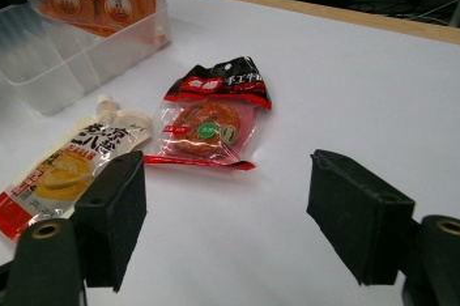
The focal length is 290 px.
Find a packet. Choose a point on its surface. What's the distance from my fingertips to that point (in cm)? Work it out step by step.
Where the fingertips would meet: pixel (225, 165), depth ≈ 11.2 cm
Packet: pixel (39, 198), depth ≈ 23.9 cm
Forward = object depth - fingertip depth = 23.9 - 11.2 = 12.7 cm
Right of the fingertips ≈ -14.7 cm
Down from the fingertips ≈ 3.5 cm
Total distance = sqrt(forward^2 + right^2 + down^2) = sqrt(12.7^2 + (-14.7)^2 + 3.5^2) = 19.7 cm
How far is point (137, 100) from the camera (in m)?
0.337
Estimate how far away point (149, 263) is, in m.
0.197
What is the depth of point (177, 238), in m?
0.206
